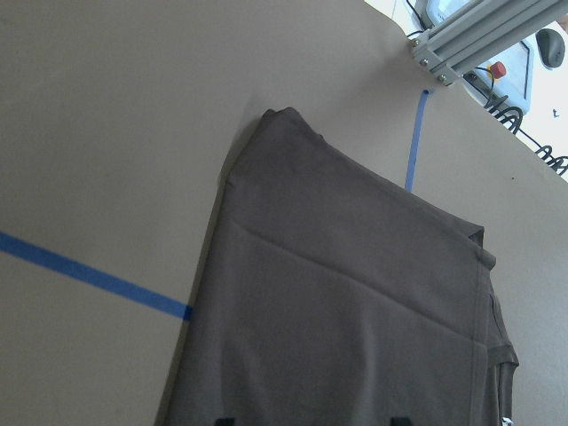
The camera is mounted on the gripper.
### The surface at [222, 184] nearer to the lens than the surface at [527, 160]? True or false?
True.

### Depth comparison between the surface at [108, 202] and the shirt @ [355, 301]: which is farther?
It's the shirt @ [355, 301].

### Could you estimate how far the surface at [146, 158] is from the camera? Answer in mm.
Close to 289 millimetres.

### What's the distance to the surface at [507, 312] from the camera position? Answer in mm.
I'd estimate 477 millimetres.

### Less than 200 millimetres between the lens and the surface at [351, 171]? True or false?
False.

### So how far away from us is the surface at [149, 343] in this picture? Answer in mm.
Around 259 millimetres.

